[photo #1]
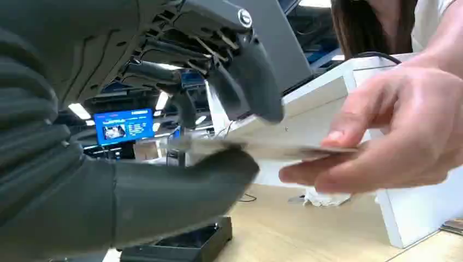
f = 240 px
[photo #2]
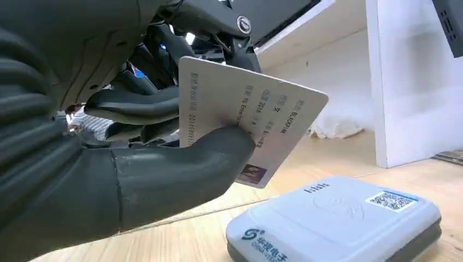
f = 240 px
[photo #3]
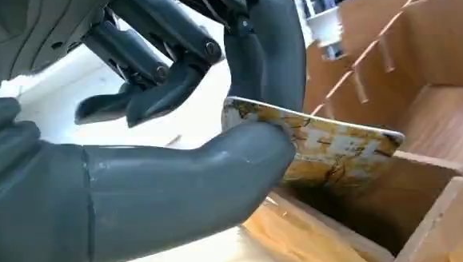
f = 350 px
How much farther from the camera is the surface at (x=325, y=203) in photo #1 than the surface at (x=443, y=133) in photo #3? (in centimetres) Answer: 32 centimetres
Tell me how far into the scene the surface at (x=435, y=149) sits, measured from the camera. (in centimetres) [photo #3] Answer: 16 centimetres
